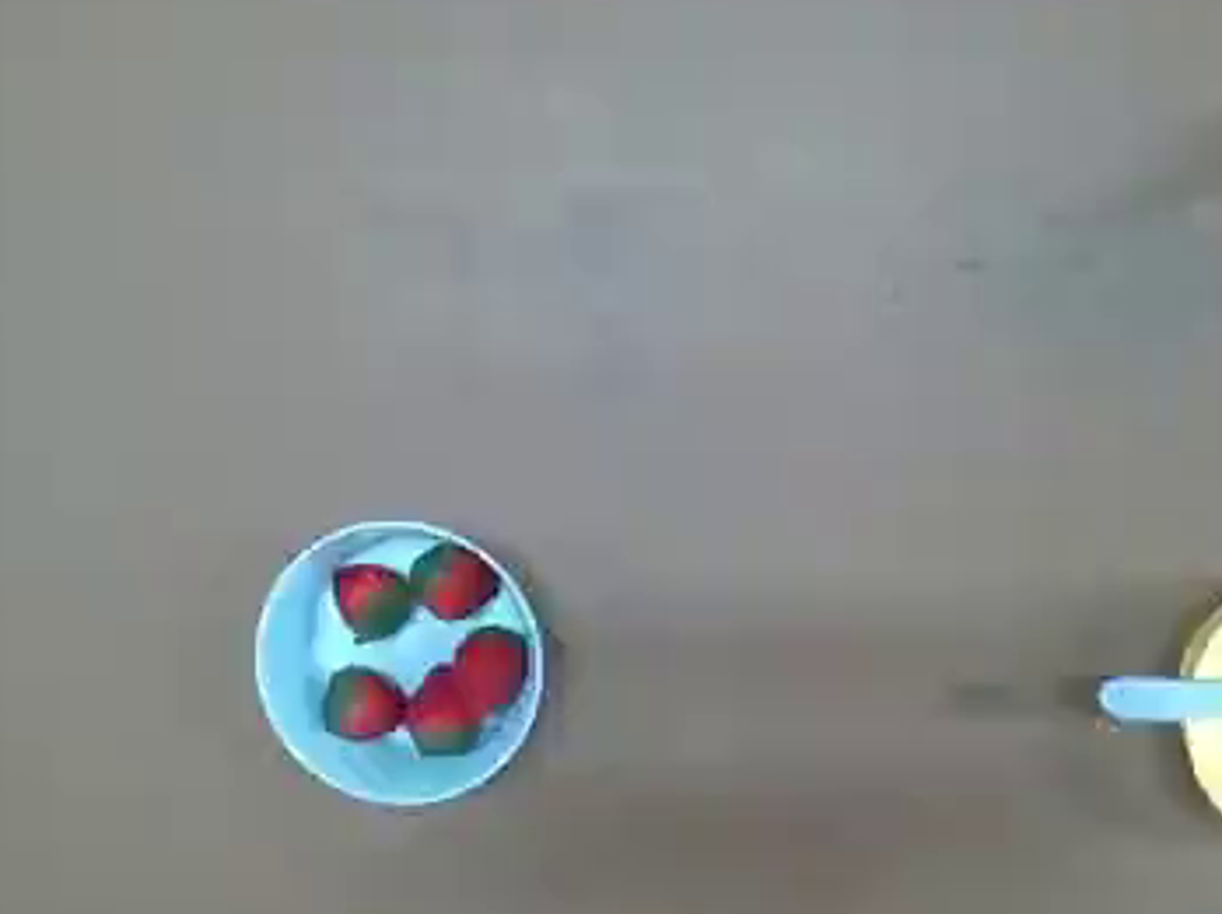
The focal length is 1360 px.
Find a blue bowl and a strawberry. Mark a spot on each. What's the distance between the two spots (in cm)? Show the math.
Blue bowl: pixel (306, 642), depth: about 58.2 cm
Strawberry: pixel (453, 579), depth: about 56.5 cm
Offset across the image: about 7.1 cm
Depth offset = 58.2 - 56.5 = 1.7 cm
Distance = sqrt(offset across the image^2 + depth offset^2) = sqrt(7.1^2 + 1.7^2) = 7.3 cm
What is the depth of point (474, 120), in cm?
57.0
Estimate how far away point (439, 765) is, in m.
0.579
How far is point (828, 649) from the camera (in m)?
0.596
